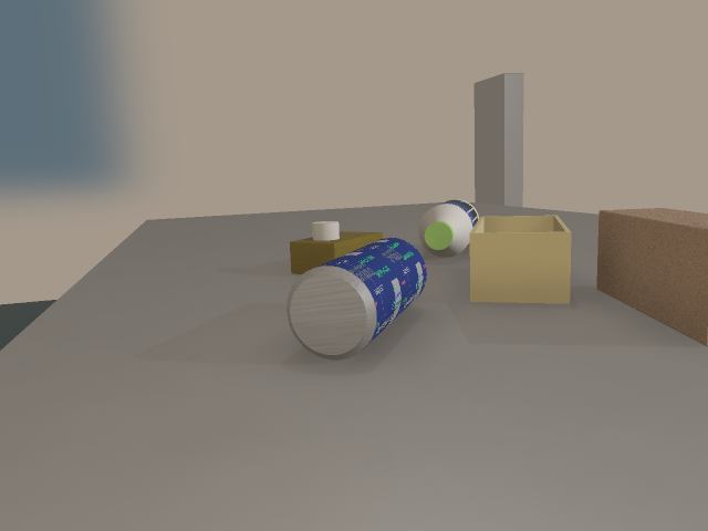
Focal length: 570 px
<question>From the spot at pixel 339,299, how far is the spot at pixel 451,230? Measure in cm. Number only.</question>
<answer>33.0</answer>
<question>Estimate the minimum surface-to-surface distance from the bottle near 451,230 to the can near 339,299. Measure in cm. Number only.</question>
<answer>19.0</answer>
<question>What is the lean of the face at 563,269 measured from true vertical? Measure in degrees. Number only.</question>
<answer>0</answer>
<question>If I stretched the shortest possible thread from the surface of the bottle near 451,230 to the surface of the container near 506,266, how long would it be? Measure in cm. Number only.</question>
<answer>4.1</answer>
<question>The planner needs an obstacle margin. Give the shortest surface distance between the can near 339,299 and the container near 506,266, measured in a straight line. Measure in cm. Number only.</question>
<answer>3.8</answer>
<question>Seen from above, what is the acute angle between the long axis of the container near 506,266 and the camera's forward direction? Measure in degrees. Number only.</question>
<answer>16</answer>
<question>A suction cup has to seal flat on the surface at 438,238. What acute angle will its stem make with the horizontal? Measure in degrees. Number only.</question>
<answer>0</answer>
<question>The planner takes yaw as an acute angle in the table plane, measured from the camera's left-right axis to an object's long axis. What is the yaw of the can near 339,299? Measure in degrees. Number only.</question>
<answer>71</answer>
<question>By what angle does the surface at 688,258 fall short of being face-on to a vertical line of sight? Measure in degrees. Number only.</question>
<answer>90</answer>
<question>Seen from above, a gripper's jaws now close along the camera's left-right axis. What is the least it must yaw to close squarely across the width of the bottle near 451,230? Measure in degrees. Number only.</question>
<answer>17</answer>
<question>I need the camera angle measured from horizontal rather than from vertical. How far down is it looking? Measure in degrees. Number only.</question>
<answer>9</answer>
